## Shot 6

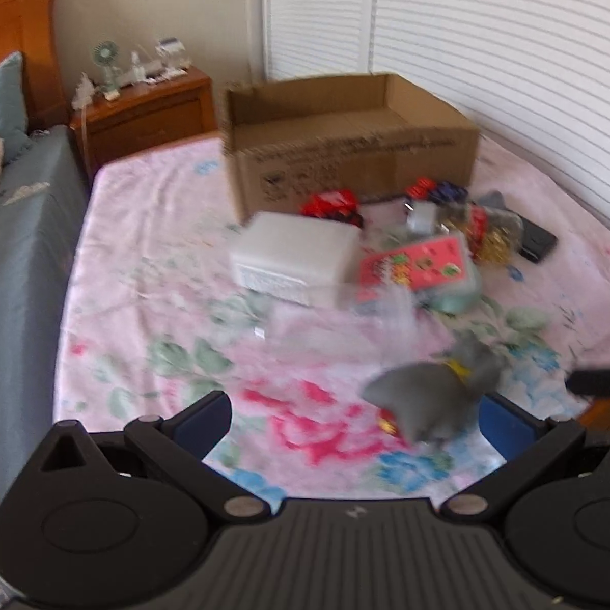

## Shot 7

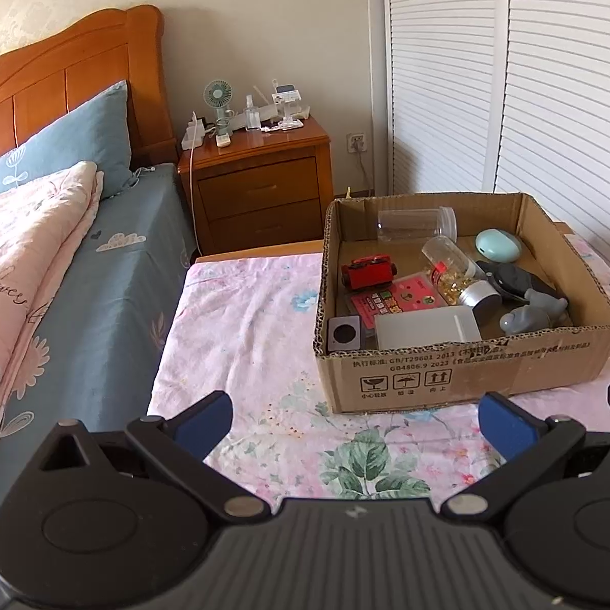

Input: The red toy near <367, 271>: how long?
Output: About 52 millimeters.
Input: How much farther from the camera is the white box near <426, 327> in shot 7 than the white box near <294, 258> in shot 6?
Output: 46 millimeters.
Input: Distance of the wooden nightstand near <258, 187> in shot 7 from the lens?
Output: About 1105 millimeters.
